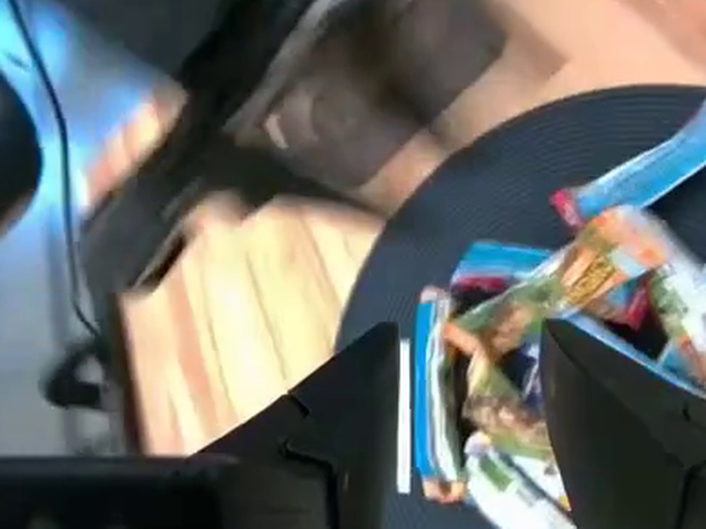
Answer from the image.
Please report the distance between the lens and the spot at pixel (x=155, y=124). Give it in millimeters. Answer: Somewhere near 692 millimeters.
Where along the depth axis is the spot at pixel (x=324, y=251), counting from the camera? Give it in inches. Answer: The spot at pixel (x=324, y=251) sits about 19.1 inches away.
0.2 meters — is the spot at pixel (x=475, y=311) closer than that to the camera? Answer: no
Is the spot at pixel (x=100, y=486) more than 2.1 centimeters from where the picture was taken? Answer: yes
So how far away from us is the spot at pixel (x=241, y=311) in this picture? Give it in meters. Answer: Around 0.526 meters.
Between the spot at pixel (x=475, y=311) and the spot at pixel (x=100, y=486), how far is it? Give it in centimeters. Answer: Best guess: 33.5 centimeters.
